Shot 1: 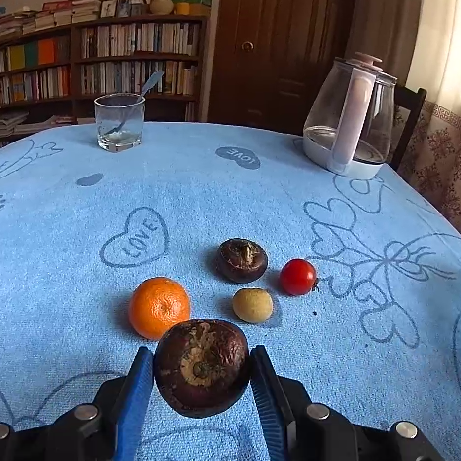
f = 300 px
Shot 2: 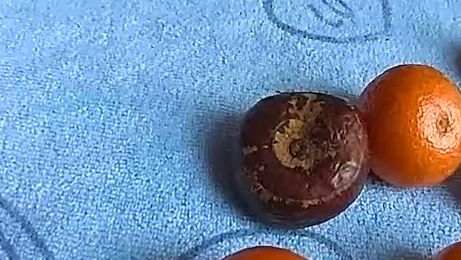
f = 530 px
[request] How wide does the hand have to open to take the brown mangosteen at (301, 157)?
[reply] Something like 1.4 in.
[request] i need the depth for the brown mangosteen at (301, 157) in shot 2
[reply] It's about 5.8 in away.
